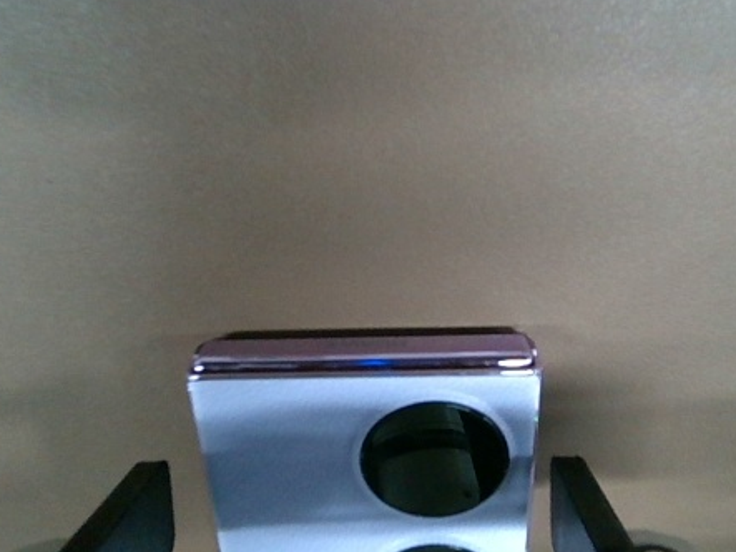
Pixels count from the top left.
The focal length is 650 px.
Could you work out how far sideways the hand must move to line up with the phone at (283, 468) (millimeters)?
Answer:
left: 15 millimetres
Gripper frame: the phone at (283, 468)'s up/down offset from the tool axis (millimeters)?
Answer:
up: 14 millimetres
